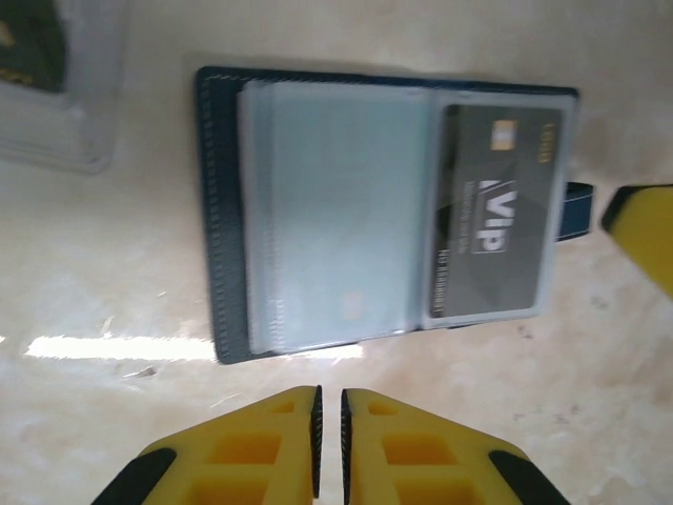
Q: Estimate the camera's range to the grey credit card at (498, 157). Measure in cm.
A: 16.2 centimeters
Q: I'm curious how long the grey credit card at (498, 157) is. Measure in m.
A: 0.086 meters
